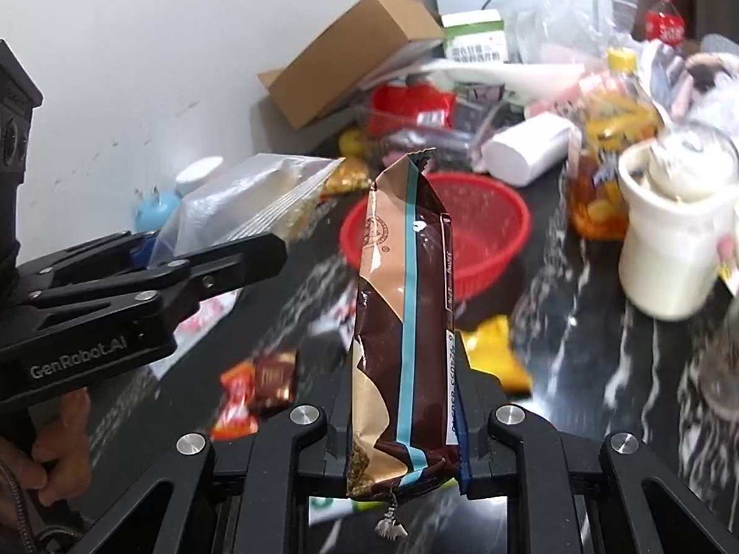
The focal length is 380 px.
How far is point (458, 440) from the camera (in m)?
0.074
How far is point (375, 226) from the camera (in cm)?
10.2
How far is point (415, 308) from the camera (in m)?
0.090
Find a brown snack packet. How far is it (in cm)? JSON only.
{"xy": [406, 451], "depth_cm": 7.0}
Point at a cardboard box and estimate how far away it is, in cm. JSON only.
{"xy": [385, 29], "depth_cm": 44.1}
